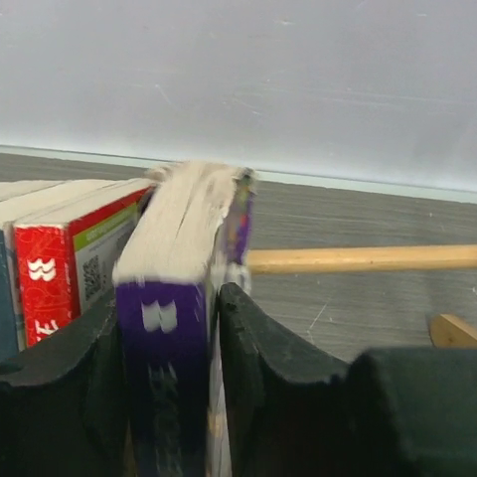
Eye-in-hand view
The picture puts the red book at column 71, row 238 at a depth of 123mm.
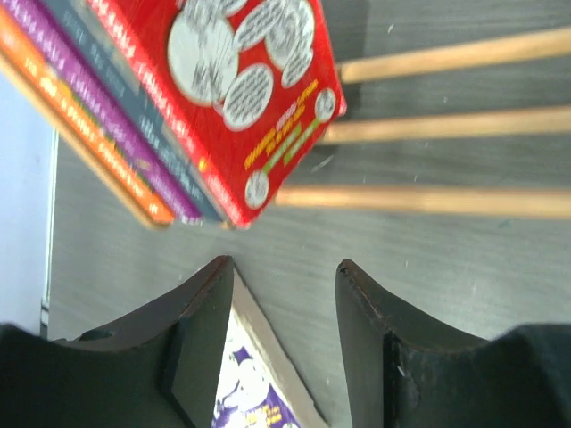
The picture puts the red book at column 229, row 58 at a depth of 207mm.
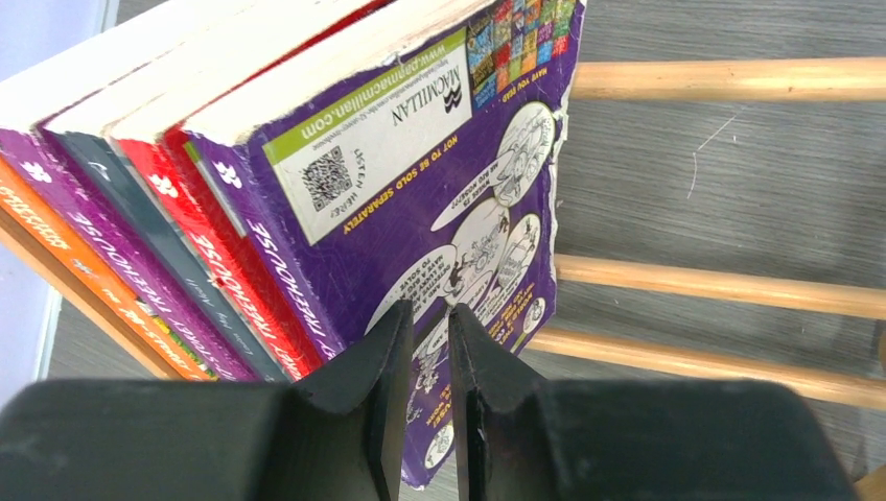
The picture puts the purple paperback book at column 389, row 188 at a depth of 118mm.
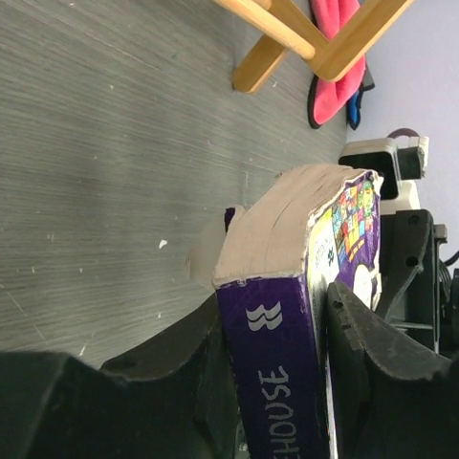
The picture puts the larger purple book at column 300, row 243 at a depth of 103mm.
